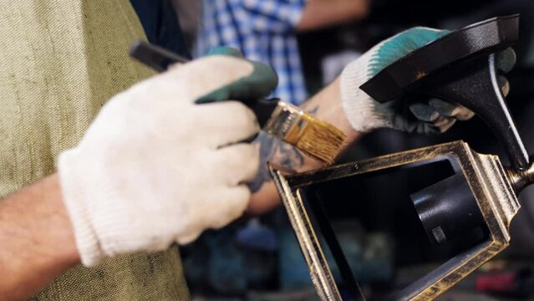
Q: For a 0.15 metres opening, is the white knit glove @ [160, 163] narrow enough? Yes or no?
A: yes
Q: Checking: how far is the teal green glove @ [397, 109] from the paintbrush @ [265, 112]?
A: 0.146 metres
